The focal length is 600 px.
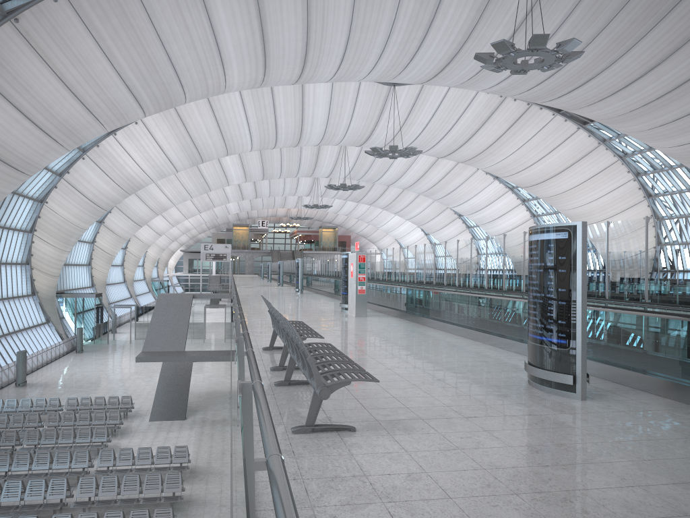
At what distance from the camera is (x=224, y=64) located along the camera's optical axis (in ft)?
90.3

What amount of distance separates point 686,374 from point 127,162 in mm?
41519

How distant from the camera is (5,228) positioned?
3668cm

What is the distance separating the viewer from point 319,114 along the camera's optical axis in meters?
44.1

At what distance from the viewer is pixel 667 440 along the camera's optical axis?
483cm

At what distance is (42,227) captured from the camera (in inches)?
1645

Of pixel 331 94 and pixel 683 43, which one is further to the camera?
pixel 331 94

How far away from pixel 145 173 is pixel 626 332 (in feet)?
138

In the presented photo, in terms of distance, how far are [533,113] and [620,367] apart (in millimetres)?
40610

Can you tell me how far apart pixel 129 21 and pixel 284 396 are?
21.5m

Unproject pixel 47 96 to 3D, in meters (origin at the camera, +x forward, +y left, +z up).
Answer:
(24.57, 12.23, 6.69)

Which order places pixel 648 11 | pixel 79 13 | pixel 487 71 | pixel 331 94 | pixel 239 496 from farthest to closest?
1. pixel 331 94
2. pixel 487 71
3. pixel 648 11
4. pixel 79 13
5. pixel 239 496

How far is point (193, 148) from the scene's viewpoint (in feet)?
145

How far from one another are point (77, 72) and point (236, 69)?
23.5 ft

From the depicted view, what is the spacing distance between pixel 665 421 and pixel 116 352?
43.8 meters

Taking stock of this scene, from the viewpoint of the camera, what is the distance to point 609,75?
101 ft

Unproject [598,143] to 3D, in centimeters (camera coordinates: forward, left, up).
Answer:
(4598, -1947, 889)

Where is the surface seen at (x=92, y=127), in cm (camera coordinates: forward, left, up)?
(2807, 1185, 619)

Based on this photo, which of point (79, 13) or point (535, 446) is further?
point (79, 13)

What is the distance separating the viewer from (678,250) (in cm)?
851

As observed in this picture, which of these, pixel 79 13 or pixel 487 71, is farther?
pixel 487 71

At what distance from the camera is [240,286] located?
43765mm

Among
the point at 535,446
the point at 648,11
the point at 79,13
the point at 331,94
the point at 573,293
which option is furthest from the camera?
the point at 331,94
